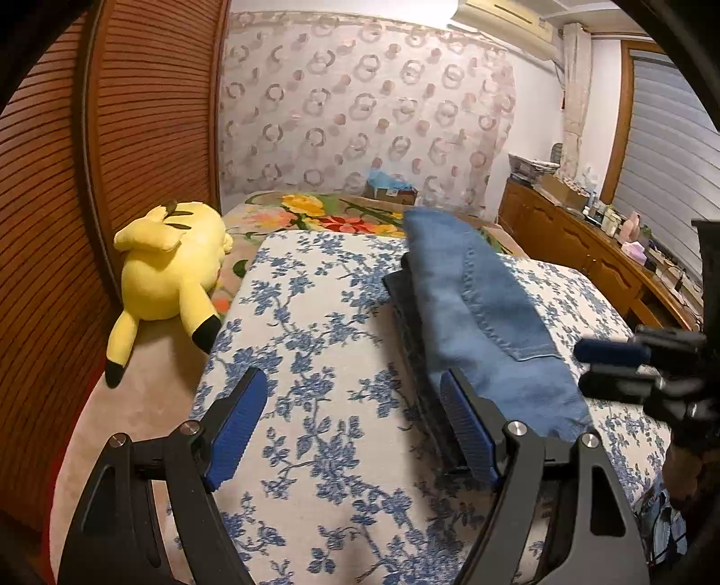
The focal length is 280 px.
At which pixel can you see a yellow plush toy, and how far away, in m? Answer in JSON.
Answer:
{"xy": [171, 266], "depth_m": 0.428}

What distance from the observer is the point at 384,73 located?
1.446m

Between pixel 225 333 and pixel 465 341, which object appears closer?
pixel 465 341

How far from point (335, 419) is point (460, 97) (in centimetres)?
222.0

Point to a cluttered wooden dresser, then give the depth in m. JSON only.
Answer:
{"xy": [585, 243], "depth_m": 1.179}

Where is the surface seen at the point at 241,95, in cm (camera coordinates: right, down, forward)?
(-78.7, -145.5, 144.5)

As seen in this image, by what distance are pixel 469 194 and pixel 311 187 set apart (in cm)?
124.3

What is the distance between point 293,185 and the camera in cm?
191.6

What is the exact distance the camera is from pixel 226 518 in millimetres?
119

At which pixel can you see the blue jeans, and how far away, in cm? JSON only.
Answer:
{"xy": [476, 310], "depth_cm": 21.6}

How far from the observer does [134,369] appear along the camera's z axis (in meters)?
0.402

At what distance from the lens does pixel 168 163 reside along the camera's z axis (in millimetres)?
654

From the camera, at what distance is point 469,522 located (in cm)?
13.1

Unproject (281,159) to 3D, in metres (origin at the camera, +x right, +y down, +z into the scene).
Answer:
(-0.526, -1.034, 1.785)

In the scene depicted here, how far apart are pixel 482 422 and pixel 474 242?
21.3 centimetres

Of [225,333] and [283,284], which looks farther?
[283,284]

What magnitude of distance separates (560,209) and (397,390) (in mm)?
1881

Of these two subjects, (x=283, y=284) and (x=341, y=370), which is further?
(x=283, y=284)

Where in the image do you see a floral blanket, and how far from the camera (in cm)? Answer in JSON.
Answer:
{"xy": [324, 216], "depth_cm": 117.3}

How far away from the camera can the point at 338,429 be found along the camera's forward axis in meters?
0.185

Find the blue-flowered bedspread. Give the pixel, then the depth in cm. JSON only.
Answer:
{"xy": [314, 360], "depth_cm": 23.3}

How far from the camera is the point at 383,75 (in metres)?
1.459
